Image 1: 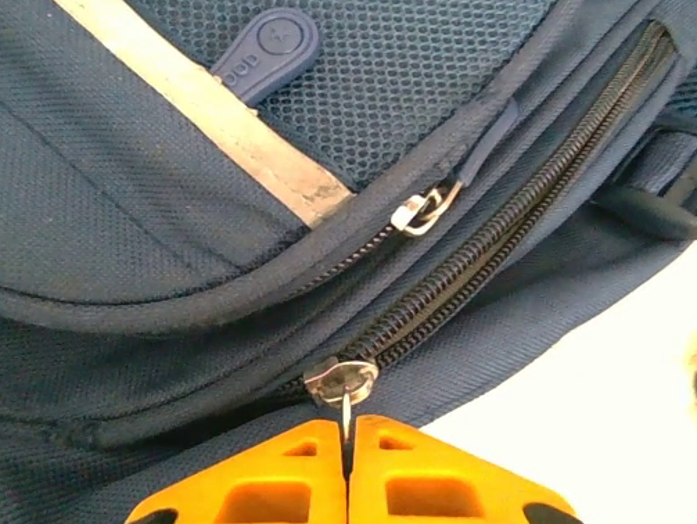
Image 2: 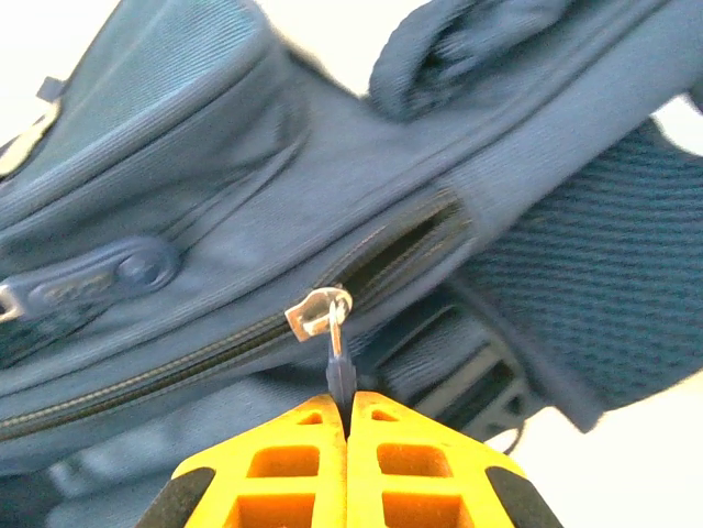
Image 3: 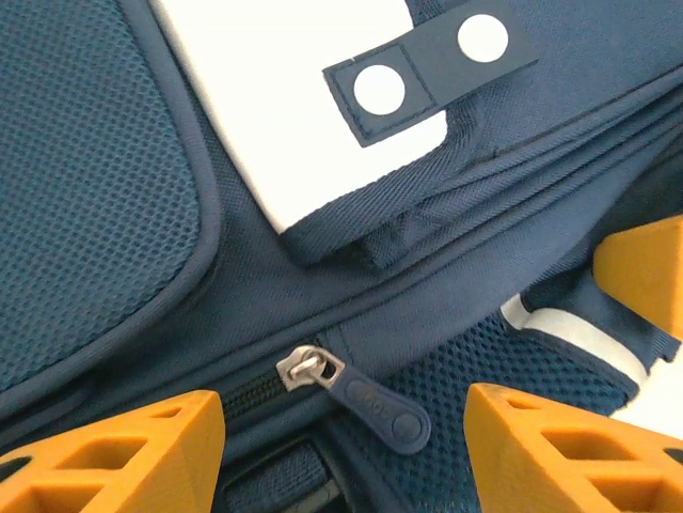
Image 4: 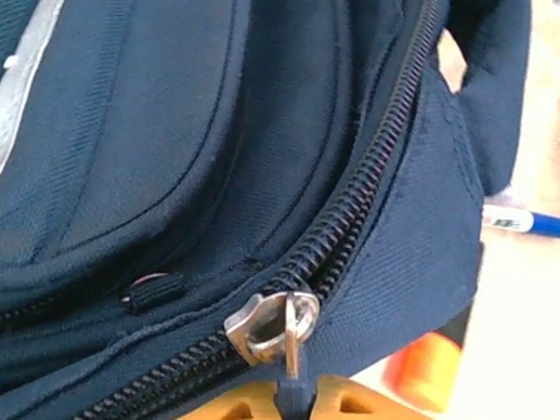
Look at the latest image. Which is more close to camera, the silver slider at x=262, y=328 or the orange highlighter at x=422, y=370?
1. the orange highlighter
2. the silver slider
2
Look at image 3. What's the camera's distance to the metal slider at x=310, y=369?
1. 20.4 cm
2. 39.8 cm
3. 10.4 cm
3
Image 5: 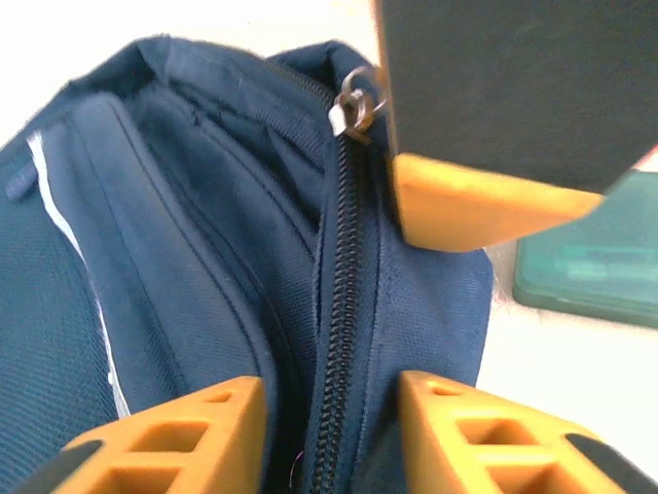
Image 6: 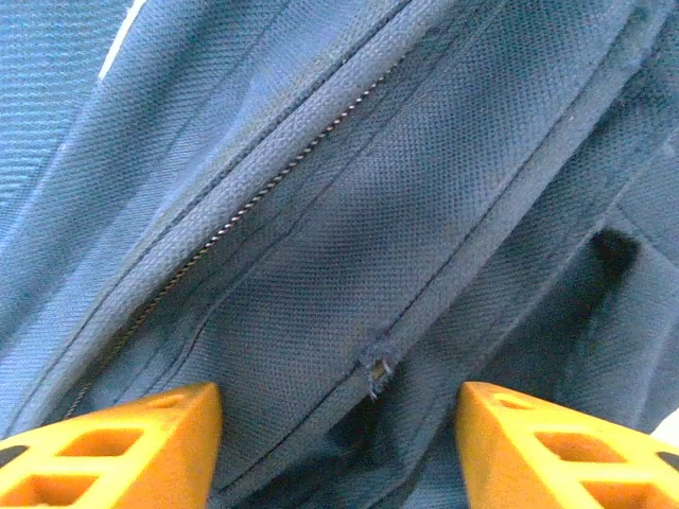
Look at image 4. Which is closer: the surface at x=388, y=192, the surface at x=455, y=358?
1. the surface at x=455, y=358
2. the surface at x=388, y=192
2
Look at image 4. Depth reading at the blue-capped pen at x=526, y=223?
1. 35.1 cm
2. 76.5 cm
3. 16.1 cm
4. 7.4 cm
1
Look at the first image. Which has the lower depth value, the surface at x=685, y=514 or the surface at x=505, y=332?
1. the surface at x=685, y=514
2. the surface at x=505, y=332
2
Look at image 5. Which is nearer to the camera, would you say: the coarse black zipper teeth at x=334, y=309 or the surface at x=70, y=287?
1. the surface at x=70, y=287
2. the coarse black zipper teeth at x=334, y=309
2
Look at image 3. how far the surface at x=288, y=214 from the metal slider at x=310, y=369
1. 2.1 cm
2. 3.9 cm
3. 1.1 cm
2
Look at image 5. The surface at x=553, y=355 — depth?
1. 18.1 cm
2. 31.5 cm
1
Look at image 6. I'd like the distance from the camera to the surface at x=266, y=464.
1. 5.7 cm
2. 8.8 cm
2
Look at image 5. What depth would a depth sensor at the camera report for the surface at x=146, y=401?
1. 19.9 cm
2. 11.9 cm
2
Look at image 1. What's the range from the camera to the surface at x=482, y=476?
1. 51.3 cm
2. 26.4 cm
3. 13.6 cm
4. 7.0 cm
4
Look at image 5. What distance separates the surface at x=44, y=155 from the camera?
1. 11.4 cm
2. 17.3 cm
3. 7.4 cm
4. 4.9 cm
2
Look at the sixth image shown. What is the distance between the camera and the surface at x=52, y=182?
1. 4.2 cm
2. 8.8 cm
2
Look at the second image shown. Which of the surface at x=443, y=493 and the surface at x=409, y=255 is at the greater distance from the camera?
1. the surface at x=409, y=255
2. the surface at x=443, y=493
1
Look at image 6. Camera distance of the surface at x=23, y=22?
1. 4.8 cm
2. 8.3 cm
2
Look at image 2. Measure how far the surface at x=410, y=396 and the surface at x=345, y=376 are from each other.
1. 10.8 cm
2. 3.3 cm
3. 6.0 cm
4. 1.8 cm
4
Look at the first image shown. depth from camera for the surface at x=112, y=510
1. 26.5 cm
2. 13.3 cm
2
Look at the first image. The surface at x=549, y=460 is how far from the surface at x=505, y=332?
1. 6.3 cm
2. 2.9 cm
1
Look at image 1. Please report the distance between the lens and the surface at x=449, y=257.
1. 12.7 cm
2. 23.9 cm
1
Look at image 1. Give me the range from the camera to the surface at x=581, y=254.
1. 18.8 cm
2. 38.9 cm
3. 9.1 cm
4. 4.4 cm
1
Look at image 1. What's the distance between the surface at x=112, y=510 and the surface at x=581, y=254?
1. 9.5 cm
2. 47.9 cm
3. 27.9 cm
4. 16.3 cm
4
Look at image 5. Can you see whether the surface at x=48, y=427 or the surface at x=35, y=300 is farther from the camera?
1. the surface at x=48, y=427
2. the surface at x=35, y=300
2
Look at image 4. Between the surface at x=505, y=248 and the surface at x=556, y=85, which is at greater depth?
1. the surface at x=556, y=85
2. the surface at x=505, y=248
1
